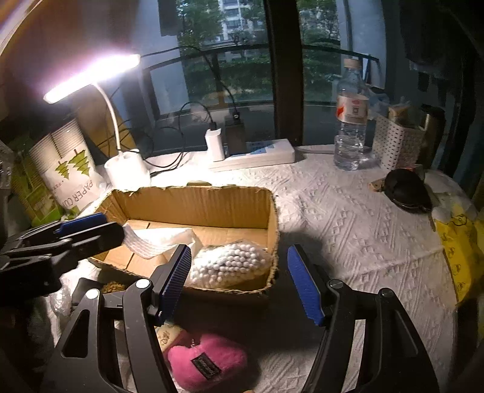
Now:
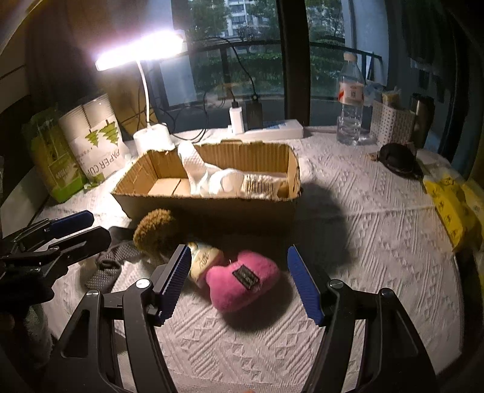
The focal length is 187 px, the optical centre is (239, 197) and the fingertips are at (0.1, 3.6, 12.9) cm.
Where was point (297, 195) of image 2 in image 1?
[270, 284]
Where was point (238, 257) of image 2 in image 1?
[201, 340]
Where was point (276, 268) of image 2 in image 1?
[242, 356]
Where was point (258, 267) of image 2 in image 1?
[220, 357]
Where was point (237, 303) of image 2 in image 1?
[198, 387]
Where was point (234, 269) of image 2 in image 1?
[194, 356]
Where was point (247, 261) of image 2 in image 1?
[209, 350]
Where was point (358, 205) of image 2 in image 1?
[354, 261]
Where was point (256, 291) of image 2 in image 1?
[217, 380]
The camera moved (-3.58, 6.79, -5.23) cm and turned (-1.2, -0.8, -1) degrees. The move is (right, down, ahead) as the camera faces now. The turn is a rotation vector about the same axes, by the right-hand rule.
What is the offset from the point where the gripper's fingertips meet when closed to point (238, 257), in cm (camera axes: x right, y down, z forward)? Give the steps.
Match in image 1: (201, 340)
Lens distortion: too large to triangulate
Depth ≈ 19.1 cm
Right of the camera ≈ -0.1 cm
Down from the camera ≈ 6.4 cm
From the fingertips = (right, down, depth) − fingertips = (-0.1, 6.4, 19.1) − (0.1, 3.6, 12.9) = (-0.2, 2.8, 6.2) cm
Would the fingertips close on that exact spot? no
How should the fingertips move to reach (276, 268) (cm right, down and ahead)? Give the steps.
Match in image 1: (242, 356)
Lens distortion: too large to triangulate
Depth ≈ 17.6 cm
Right of the camera ≈ 3.7 cm
Down from the camera ≈ 7.1 cm
From the fingertips = (right, down, depth) − fingertips = (3.7, 7.1, 17.6) − (0.1, 3.6, 12.9) = (3.6, 3.5, 4.7) cm
Would the fingertips close on that exact spot? no
